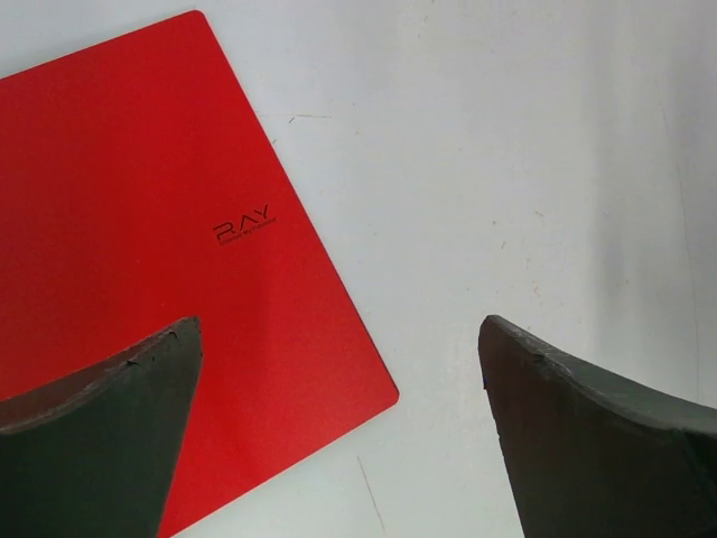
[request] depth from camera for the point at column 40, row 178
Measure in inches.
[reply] approximately 12.1in
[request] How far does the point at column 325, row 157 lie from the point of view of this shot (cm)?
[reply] approximately 34.2cm
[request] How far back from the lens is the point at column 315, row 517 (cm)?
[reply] approximately 32.3cm
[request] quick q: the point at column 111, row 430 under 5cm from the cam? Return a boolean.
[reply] false
